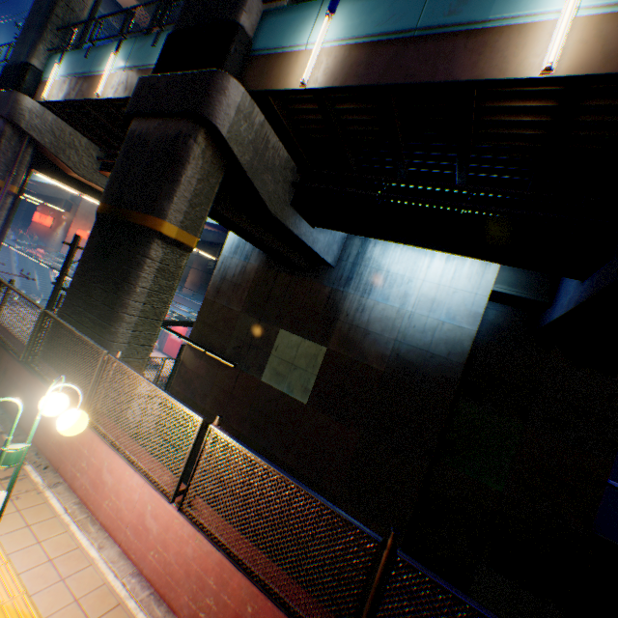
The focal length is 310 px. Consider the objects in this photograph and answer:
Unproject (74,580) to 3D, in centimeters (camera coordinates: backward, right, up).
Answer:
(-377, -286, -332)

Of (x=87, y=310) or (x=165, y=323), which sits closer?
(x=87, y=310)

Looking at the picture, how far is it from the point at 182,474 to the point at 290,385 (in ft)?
39.9

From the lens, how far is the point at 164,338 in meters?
37.9

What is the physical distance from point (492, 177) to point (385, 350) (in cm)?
814

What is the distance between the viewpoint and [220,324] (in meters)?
18.9

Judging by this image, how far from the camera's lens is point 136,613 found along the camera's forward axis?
367 cm

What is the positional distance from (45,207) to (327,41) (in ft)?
198

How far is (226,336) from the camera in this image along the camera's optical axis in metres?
18.5

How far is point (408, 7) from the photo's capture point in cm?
678

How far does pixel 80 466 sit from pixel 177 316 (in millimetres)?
18749

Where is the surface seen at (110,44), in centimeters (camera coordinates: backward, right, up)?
(-1284, -825, 1098)

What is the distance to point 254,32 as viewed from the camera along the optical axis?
350 inches

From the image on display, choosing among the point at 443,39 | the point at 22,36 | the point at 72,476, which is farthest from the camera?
the point at 22,36

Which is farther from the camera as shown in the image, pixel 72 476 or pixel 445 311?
pixel 445 311

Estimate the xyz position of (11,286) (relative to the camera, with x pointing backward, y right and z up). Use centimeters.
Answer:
(-725, -699, 53)

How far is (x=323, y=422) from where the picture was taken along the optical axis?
1495cm

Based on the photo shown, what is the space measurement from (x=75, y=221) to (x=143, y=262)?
48080 millimetres

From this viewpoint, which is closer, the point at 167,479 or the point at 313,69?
the point at 167,479

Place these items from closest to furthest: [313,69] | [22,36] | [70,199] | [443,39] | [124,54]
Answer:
1. [443,39]
2. [313,69]
3. [124,54]
4. [22,36]
5. [70,199]

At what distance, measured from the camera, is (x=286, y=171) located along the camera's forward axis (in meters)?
10.8

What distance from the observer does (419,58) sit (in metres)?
6.46

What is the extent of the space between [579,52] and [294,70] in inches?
235
